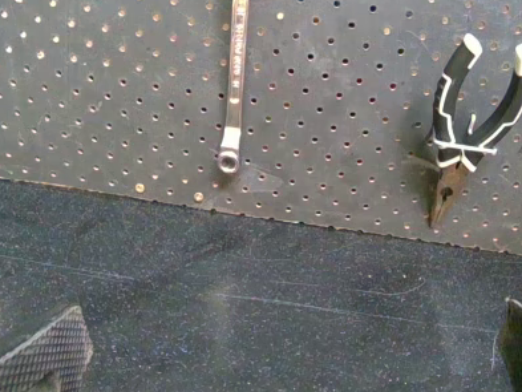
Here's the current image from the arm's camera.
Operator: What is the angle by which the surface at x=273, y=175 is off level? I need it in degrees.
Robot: 84 deg.
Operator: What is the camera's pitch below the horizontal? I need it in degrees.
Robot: 34 deg.
